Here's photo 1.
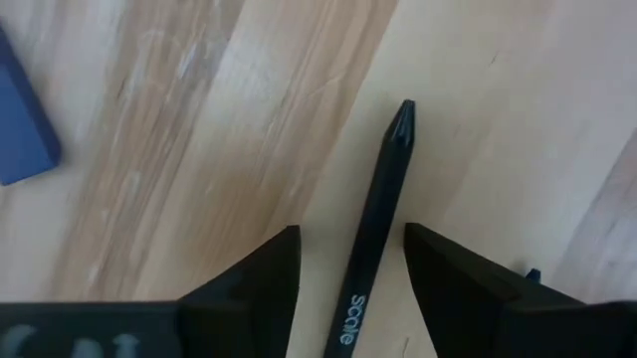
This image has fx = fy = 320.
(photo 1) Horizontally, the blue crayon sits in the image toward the left.
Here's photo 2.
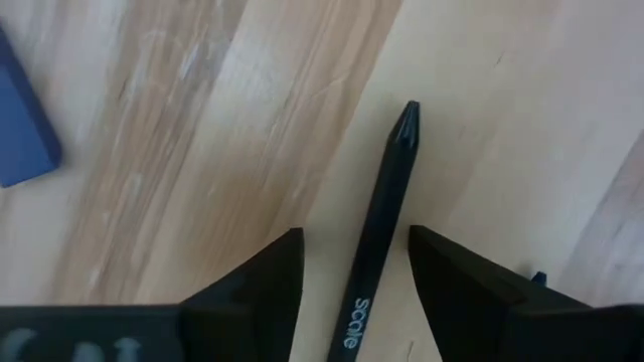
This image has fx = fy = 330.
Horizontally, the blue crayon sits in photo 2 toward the left.
